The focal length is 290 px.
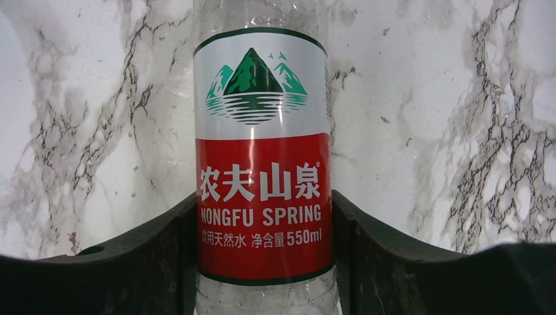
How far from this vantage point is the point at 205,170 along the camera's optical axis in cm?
10.7

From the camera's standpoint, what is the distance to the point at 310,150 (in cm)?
10.7

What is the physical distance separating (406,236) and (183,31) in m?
0.16

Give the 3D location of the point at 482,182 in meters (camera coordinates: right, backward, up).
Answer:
(0.125, -0.174, -0.014)

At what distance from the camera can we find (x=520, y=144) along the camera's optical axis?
17.7 centimetres

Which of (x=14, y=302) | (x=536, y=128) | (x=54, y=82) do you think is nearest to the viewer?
(x=14, y=302)

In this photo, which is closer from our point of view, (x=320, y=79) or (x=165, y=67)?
(x=320, y=79)

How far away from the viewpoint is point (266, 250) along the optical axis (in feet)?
0.32

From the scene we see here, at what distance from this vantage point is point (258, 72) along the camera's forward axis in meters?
0.10

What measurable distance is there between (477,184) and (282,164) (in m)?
0.14

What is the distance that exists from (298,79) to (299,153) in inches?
1.10

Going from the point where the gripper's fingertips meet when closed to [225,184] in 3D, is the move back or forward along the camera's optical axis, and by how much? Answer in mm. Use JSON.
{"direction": "back", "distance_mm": 47}

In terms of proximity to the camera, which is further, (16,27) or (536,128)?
(536,128)

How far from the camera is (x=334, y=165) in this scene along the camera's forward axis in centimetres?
16.7

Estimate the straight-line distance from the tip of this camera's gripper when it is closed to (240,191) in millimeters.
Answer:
50

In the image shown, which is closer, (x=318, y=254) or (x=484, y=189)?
(x=318, y=254)

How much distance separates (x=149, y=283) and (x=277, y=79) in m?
0.08

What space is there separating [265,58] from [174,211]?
0.07 meters

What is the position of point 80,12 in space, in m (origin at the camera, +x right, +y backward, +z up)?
(-0.115, -0.162, 0.085)

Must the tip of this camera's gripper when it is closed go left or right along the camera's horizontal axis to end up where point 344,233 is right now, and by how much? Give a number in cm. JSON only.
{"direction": "right", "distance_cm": 3.1}

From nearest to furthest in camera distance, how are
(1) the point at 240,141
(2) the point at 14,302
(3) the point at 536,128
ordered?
(2) the point at 14,302
(1) the point at 240,141
(3) the point at 536,128

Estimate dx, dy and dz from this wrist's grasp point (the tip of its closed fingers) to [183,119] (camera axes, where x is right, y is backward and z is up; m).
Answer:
(-0.049, -0.013, 0.041)

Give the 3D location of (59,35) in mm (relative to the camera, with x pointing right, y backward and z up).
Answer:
(-126, -160, 71)

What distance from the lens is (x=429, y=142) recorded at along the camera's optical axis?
173mm

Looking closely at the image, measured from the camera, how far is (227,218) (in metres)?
0.10

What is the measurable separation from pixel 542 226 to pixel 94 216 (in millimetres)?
267

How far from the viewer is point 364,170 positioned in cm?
16.8
